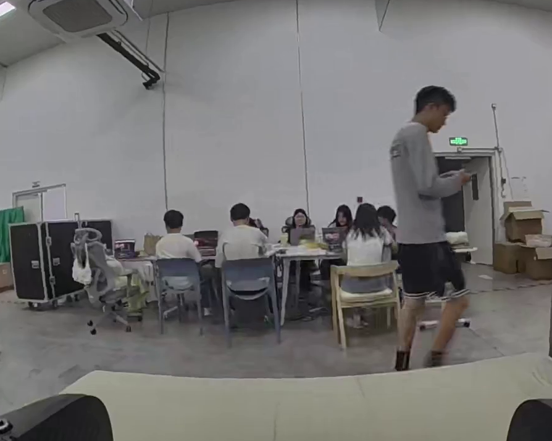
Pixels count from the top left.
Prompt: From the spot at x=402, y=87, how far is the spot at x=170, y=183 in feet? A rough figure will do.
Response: 15

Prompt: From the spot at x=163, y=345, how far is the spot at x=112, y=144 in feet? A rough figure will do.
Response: 16

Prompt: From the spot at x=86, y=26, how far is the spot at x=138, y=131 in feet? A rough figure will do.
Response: 11

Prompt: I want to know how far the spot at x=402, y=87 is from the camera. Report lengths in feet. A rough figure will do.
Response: 19

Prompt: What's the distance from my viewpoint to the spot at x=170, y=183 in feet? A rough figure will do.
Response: 21

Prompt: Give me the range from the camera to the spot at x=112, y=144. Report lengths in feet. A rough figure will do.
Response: 21

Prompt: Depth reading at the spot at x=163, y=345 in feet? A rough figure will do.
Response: 10

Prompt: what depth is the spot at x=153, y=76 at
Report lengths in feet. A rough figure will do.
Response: 20

